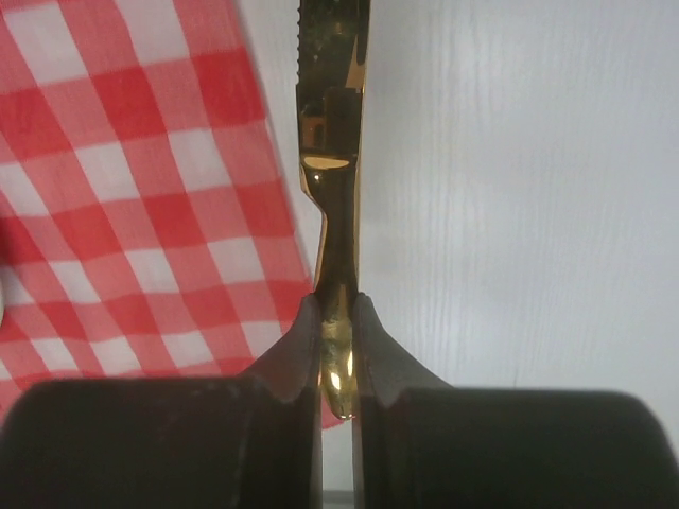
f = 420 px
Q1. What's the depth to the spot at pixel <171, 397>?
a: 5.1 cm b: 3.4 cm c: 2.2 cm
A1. b

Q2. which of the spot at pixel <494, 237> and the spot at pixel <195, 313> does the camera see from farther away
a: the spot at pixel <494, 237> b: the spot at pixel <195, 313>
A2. b

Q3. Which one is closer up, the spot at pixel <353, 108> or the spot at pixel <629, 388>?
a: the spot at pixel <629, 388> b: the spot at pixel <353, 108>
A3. b

